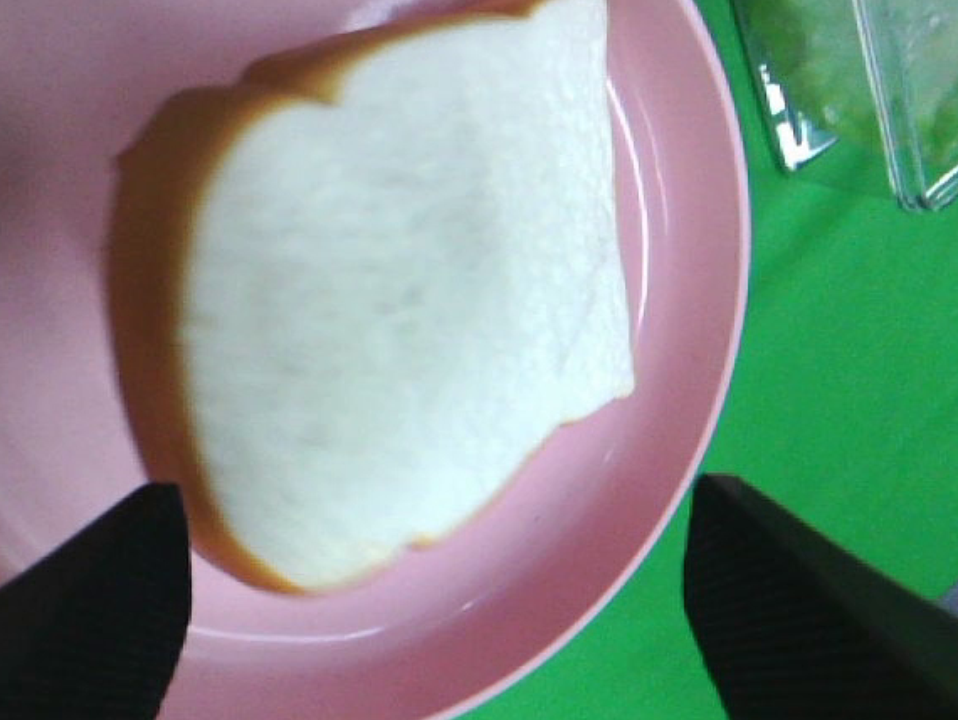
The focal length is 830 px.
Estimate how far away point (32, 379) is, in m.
0.167
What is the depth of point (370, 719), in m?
0.202
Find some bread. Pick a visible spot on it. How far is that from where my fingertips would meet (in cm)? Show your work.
Where the fingertips would meet: at (434, 537), depth ≈ 12.1 cm
Bread: at (365, 285), depth ≈ 17.1 cm
Forward = object depth − fingertip depth = 17.1 − 12.1 = 5.0 cm
Right of the fingertips ≈ -1.4 cm
Down from the fingertips ≈ -3.9 cm
Distance = √(forward² + right² + down²) = √(5.0² + (-1.4)² + (-3.9)²) = 6.5 cm
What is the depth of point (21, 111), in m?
0.153
